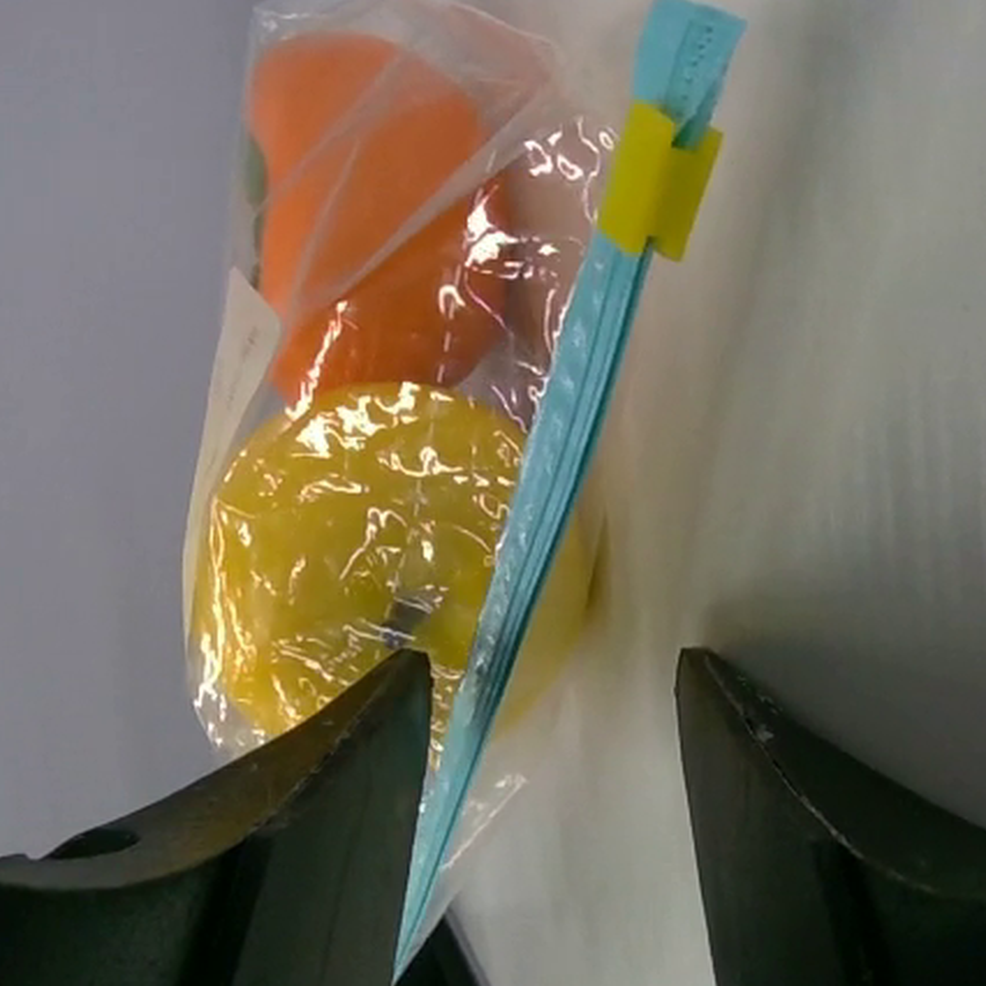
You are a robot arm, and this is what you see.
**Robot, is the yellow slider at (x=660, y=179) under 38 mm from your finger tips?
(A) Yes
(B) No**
B

